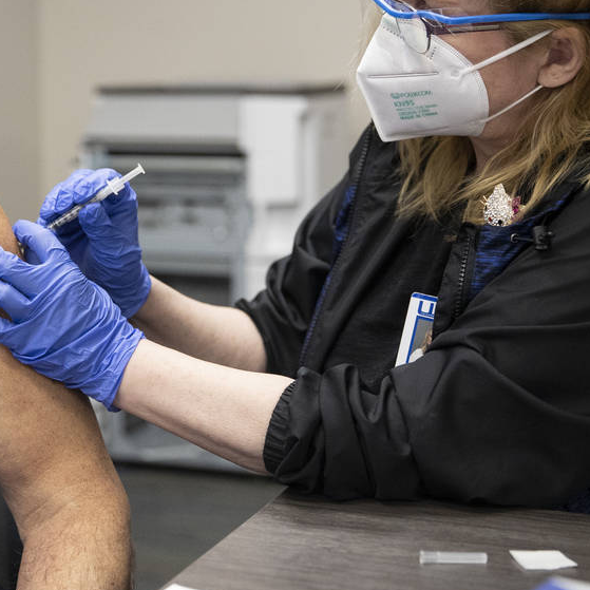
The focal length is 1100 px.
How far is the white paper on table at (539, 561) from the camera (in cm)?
92.8
